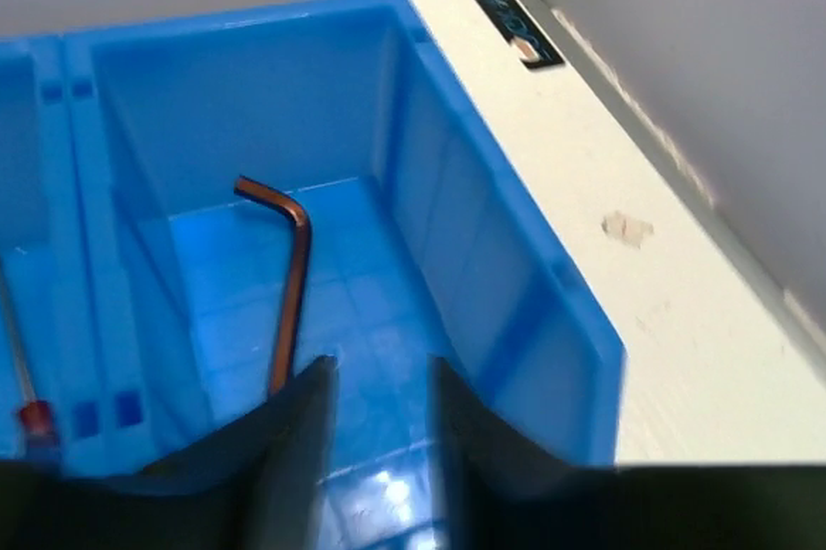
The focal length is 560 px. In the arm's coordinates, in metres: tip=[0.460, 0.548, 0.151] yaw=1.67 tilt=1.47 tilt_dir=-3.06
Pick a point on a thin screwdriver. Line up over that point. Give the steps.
Thin screwdriver: pixel (14, 350)
Spot straight below the gripper: (358, 491)
Offset right in the image ≈ -0.168 m
Offset up in the image ≈ 0.059 m
Image right, in the arm's axes = (cos(yaw), sin(yaw)) = (cos(1.67), sin(1.67)) = (-0.099, 0.995)
Image up, in the arm's axes = (-sin(yaw), cos(yaw)) = (-0.995, -0.099)
Move = offset right · image right + offset up · image up = -0.168 · (-0.099, 0.995) + 0.059 · (-0.995, -0.099) = (-0.042, -0.173) m
Target = tip + move = (0.460, 0.548) + (-0.042, -0.173) = (0.418, 0.375) m
Length of the move = √((-0.042)² + (-0.173)²) = 0.178 m
Already lined up (within 0.02 m)? 0.178 ≥ 0.02, so no
